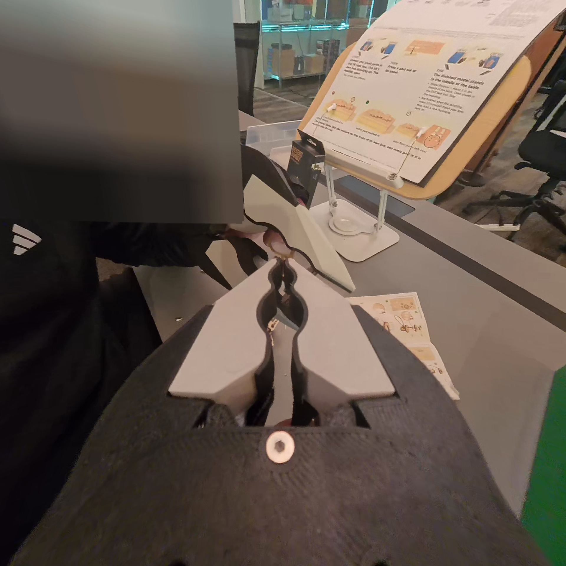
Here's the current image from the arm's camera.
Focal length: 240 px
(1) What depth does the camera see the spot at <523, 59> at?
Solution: Roughly 336 mm.
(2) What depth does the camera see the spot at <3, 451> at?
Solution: Roughly 179 mm.
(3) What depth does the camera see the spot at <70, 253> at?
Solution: Roughly 263 mm.
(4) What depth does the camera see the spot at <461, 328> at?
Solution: Roughly 405 mm.
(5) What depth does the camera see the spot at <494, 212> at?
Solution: Roughly 1784 mm.
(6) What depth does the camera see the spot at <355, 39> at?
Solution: Roughly 2945 mm.
